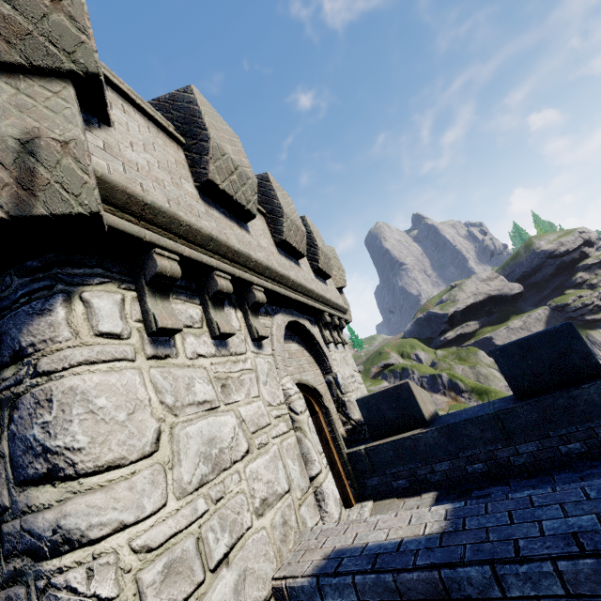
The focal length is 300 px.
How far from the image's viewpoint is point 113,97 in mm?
3477

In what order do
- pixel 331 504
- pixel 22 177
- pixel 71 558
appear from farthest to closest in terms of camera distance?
pixel 331 504 > pixel 22 177 > pixel 71 558

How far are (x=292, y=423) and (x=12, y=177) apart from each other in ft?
14.2

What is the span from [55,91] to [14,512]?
3.31 meters

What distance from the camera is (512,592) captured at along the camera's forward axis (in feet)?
6.57

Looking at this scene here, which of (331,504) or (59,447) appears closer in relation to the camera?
(59,447)

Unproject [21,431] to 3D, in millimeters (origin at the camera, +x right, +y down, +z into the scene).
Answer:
(-2099, 984, 2258)

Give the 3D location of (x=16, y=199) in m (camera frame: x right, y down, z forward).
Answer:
(-2.08, -0.74, 2.20)

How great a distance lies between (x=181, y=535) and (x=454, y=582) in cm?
208

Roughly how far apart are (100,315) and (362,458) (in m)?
6.01

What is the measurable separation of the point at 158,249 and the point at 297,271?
177 inches

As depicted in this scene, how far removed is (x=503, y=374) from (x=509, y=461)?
58.8 inches

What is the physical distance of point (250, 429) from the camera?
377cm

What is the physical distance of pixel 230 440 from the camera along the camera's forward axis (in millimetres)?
3369

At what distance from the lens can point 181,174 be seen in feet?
13.6

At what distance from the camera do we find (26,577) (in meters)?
2.01

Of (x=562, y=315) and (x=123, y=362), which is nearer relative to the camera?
(x=123, y=362)

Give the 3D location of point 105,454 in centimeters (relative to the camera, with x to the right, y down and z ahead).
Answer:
(-145, 114, 223)

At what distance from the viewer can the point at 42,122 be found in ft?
7.79

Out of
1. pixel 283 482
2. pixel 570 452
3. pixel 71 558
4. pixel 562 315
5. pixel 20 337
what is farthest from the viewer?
pixel 562 315

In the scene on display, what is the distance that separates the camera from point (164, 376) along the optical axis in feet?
9.70

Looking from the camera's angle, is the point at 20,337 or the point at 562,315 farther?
the point at 562,315

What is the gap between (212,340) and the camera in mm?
3914
